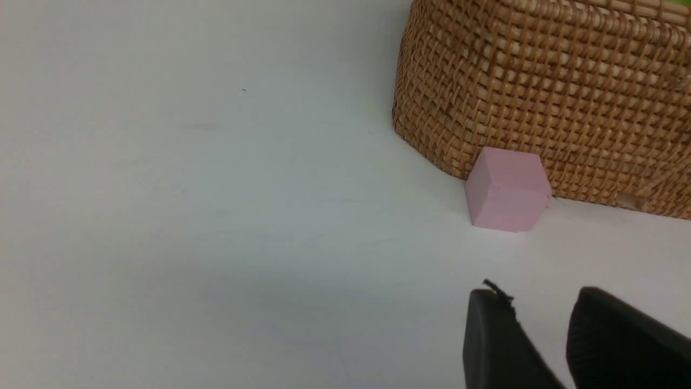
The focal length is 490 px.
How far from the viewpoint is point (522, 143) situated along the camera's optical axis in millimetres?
303

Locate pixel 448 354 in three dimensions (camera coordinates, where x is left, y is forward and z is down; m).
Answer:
(-0.048, 0.233, 0.073)

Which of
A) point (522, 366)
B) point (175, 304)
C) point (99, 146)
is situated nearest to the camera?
point (522, 366)

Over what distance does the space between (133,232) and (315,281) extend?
0.10 metres

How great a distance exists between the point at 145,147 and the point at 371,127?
6.06 inches

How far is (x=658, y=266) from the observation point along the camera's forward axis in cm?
30.3

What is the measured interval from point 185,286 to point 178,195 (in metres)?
0.06

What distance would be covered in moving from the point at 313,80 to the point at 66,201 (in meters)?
0.20

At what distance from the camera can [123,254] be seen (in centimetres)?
23.9

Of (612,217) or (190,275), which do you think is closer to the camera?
(190,275)

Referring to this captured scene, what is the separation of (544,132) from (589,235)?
75 mm

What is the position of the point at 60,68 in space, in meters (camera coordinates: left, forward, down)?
(0.198, 0.338, -0.091)

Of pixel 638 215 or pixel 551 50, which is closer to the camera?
pixel 551 50

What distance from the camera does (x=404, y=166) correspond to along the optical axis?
1.087 ft

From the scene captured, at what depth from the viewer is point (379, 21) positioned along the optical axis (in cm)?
49.5

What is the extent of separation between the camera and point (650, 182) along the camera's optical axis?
0.32 metres

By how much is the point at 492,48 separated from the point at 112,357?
240 millimetres

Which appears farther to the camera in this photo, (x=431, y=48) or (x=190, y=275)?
(x=431, y=48)

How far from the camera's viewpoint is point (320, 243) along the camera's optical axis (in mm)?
267

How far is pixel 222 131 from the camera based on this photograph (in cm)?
32.2

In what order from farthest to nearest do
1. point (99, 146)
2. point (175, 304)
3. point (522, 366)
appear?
point (99, 146) > point (175, 304) > point (522, 366)

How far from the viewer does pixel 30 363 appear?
194 mm

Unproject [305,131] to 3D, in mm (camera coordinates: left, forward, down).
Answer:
(29, 338, -48)
